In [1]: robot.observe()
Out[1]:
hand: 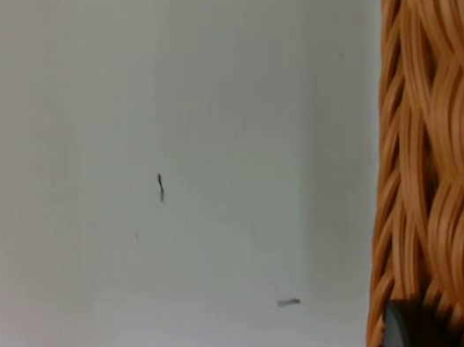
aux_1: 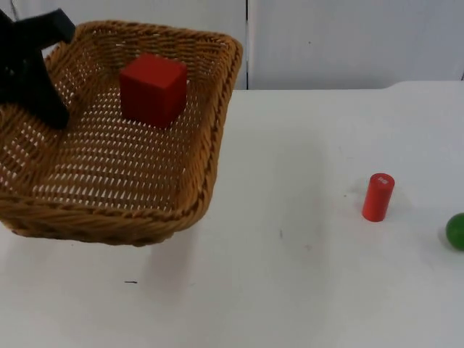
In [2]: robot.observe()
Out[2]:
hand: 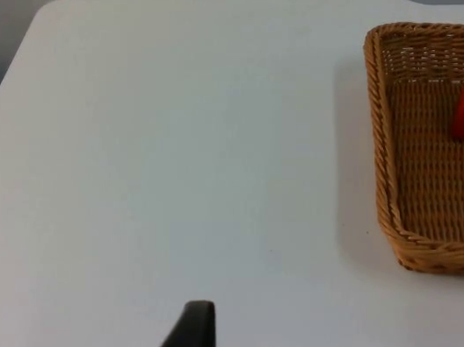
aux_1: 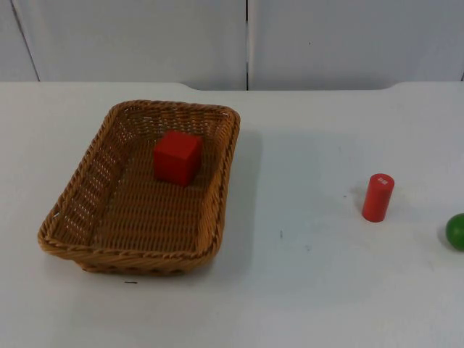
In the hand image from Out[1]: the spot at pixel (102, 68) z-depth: 26.0 centimetres
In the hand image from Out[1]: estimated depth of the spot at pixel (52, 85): 25.2 centimetres
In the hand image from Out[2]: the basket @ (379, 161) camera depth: 44.7 centimetres
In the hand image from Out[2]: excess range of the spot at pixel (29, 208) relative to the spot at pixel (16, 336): 8.6 centimetres
